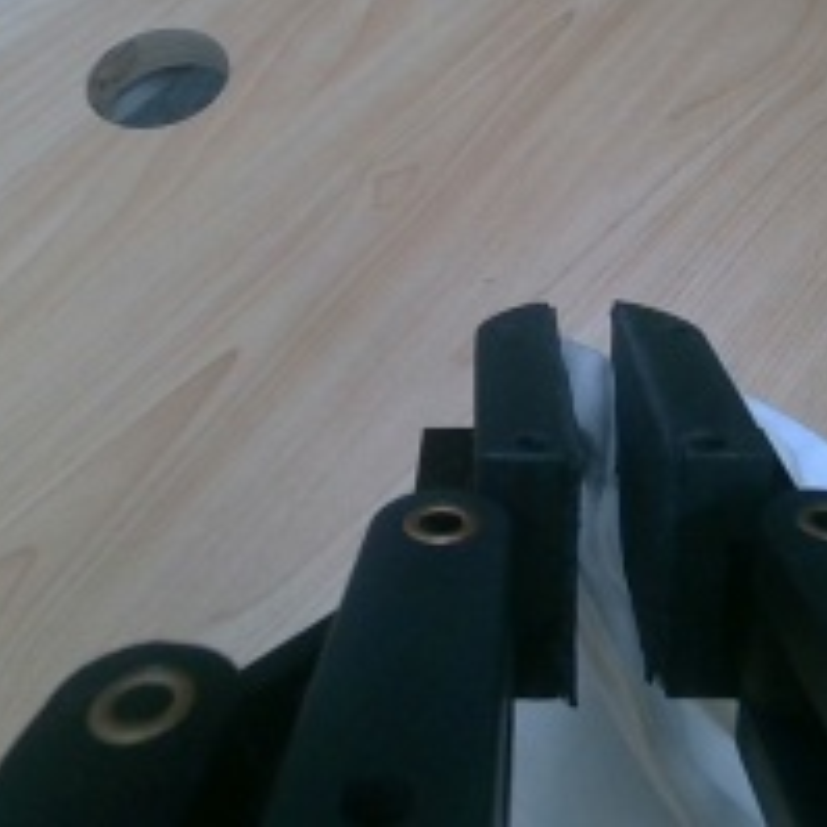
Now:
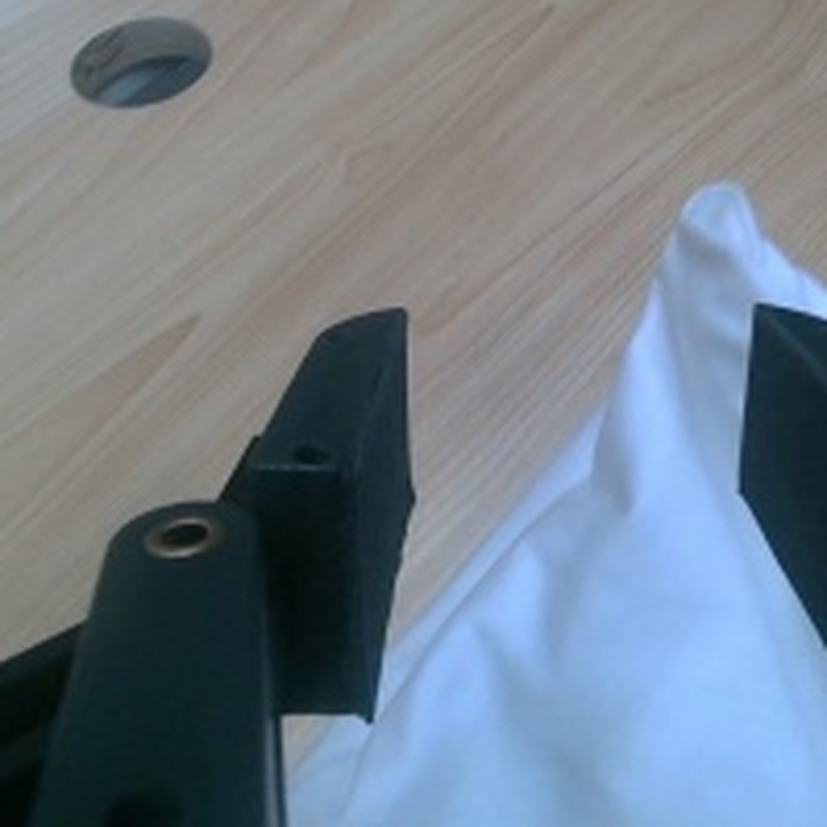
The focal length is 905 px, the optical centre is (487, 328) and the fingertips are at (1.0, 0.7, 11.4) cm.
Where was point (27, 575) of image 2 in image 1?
[87, 624]
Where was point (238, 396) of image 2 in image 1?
[282, 435]
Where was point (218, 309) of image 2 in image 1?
[256, 343]
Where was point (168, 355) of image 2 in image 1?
[210, 392]
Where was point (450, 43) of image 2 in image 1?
[471, 53]
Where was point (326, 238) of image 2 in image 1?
[358, 267]
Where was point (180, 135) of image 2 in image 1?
[204, 157]
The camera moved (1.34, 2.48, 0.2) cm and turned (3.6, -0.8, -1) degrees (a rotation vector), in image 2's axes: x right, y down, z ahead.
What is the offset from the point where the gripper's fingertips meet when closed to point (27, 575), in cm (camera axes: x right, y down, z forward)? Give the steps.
Same point in image 1: (87, 624)
Lens distortion: small
Corrected for the turn = (87, 624) rotated by (-3.6, 0.8, 1) degrees = (87, 679)
Parallax in y = 679 - 575 = 104 px
Pixels from centre = 679 - 328 = 351 px
Depth = (focal length * move down - pixels from centre * move ahead) / parallax = (905 * 2.48 - 351 * 0.2) / 104 = (2244.4 - 70.2) / 104 = 2174.2 / 104 = 20.9 cm
Right of the camera = (x - centre x) * depth / focal length = (27 - 487) * 20.9 / 905 = -10.6 cm
Down from the camera = (y - centre y) * depth / focal length = (575 - 328) * 20.9 / 905 = 5.7 cm
From the fingertips = (right, down, depth) - fingertips = (-10.6, 5.7, 20.9) - (1.0, 0.7, 11.4) = (-11.6, 5.0, 9.5) cm
Between the fingers? no
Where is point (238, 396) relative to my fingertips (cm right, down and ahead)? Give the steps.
Same point in image 1: (282, 435)
Lens distortion: small
Corrected for the turn = (282, 435) rotated by (-3.6, 0.8, 1) degrees = (291, 489)
Parallax in y = 489 - 396 = 93 px
Pixels from centre = 489 - 328 = 161 px
Depth = (focal length * move down - pixels from centre * move ahead) / parallax = (905 * 2.48 - 161 * 0.2) / 93 = (2244.4 - 32.2) / 93 = 2212.2 / 93 = 23.8 cm
Right of the camera = (x - centre x) * depth / focal length = (238 - 487) * 23.8 / 905 = -6.5 cm
Down from the camera = (y - centre y) * depth / focal length = (396 - 328) * 23.8 / 905 = 1.8 cm
From the fingertips = (right, down, depth) - fingertips = (-6.5, 1.8, 23.8) - (1.0, 0.7, 11.4) = (-7.5, 1.1, 12.4) cm
Between the fingers? no
